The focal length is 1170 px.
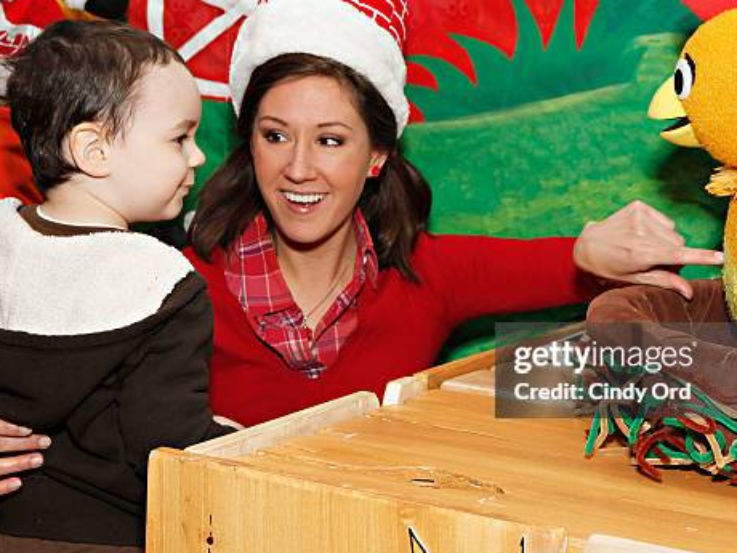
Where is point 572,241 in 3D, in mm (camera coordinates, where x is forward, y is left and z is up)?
(1364, -240, 41)

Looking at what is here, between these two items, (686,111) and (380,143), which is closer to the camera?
(686,111)

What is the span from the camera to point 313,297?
4.74 feet

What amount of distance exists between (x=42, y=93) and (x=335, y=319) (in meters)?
0.49

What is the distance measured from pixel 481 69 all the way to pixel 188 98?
496 mm

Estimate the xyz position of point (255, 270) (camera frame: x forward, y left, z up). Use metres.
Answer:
(1.41, 0.14, 0.01)

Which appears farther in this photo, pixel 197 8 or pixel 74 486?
pixel 197 8

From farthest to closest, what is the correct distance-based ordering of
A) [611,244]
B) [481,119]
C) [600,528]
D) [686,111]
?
1. [481,119]
2. [611,244]
3. [686,111]
4. [600,528]

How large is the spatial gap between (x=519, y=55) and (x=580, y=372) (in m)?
0.56

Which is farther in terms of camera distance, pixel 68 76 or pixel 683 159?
pixel 683 159

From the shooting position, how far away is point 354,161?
1354 millimetres

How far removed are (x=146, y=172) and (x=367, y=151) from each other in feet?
1.21

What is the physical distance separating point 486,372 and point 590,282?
224 mm

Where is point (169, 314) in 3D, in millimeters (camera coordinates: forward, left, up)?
(990, 168, -32)

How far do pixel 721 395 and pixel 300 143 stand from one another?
639 millimetres

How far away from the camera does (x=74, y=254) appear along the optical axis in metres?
1.01

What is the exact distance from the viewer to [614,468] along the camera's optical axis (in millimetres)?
887

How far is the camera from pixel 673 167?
136cm

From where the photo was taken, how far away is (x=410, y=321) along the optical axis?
1430 mm

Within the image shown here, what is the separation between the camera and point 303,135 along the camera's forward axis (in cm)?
132

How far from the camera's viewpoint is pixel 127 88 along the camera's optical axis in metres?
1.05

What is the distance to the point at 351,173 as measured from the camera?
1.35 metres

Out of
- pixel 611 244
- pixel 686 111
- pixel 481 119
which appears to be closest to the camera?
pixel 686 111
